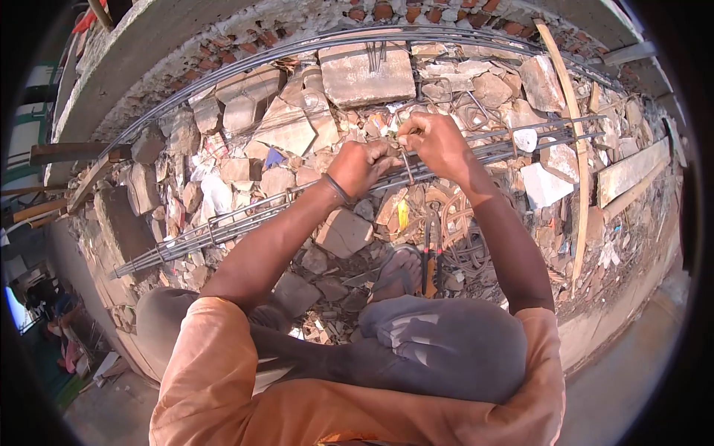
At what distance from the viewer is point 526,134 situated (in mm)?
288

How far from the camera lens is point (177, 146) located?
52.2 cm

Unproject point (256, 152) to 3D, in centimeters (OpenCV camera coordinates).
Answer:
(-23.3, -16.7, 52.4)

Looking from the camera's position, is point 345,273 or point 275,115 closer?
point 275,115

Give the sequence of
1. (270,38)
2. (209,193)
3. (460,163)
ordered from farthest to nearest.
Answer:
(209,193) > (270,38) > (460,163)

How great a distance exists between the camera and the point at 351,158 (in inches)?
11.96

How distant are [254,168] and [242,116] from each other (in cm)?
13.4

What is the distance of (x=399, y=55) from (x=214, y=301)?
1.747 feet

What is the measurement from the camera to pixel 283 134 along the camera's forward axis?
0.49 meters

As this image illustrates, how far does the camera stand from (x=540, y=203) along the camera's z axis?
0.41 metres

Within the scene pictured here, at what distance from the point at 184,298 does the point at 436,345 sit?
33.5 centimetres

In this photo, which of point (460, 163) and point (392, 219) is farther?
point (392, 219)

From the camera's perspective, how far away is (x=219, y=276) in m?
0.26

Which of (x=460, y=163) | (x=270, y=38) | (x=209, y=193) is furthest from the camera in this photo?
(x=209, y=193)

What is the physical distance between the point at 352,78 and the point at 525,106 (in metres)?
0.44

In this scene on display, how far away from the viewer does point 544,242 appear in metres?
0.48

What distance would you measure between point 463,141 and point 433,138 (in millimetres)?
42

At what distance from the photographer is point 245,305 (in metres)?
0.26

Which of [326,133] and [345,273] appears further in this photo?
[345,273]

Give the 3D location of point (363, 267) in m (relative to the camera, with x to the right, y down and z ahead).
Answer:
(0.036, 0.121, 0.561)

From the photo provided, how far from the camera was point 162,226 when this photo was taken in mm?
624

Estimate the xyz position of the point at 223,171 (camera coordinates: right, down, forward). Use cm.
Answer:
(-32.4, -12.1, 51.8)

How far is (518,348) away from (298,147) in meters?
0.53
